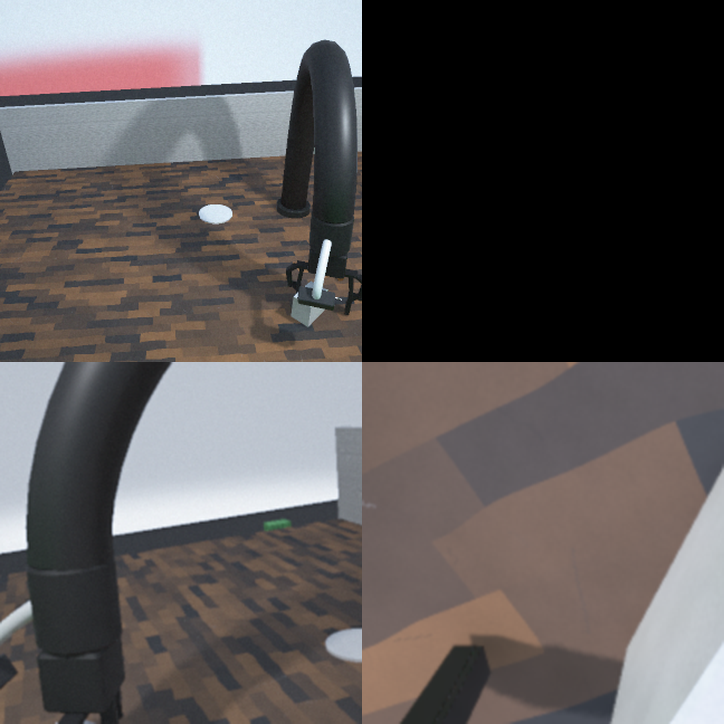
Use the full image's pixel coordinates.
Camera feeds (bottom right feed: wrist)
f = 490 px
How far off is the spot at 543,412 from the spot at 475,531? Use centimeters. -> 3.3
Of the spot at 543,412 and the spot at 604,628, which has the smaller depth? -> spot at 543,412
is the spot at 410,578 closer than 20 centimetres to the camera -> yes
